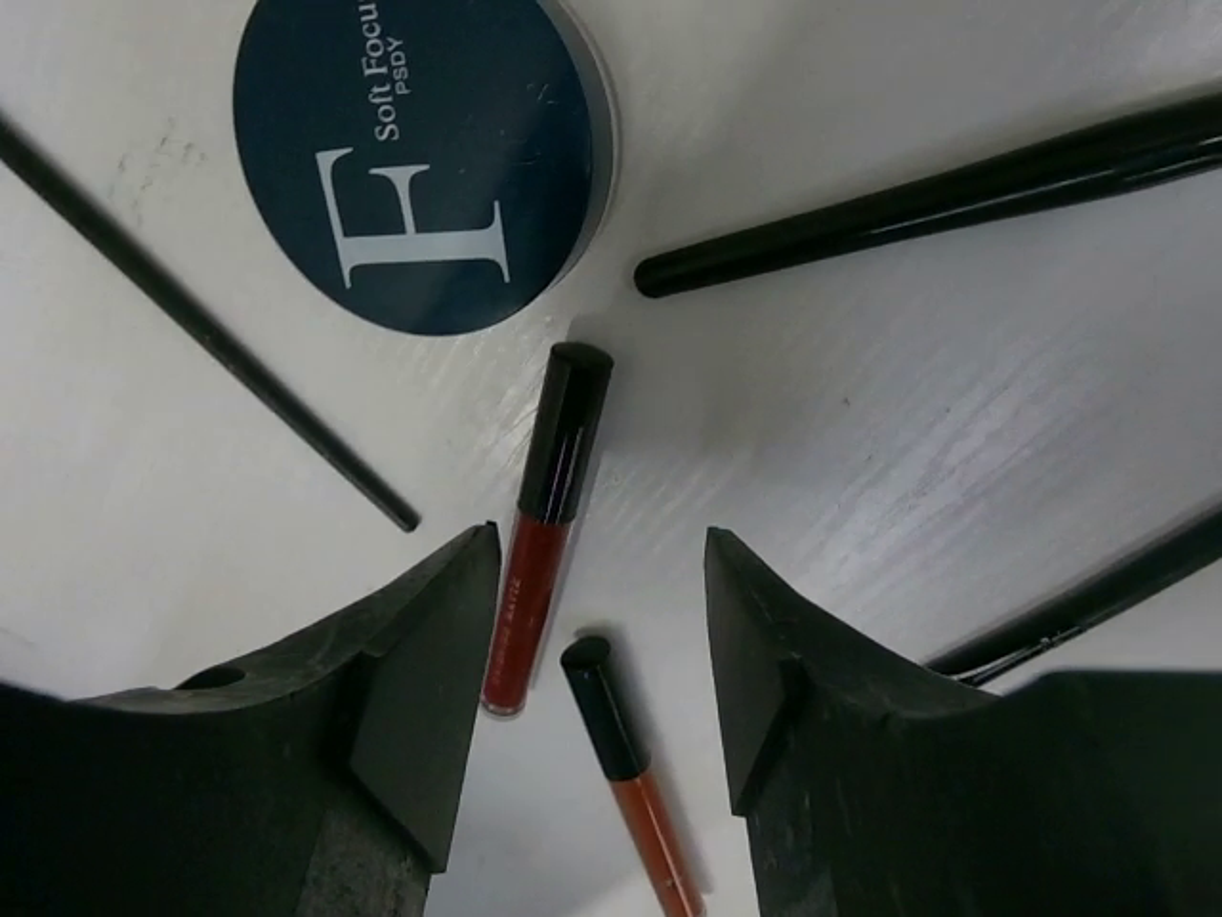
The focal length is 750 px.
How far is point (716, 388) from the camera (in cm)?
15.7
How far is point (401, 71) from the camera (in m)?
0.118
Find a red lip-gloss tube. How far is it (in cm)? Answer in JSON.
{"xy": [579, 367], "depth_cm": 15.0}
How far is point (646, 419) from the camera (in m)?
0.163
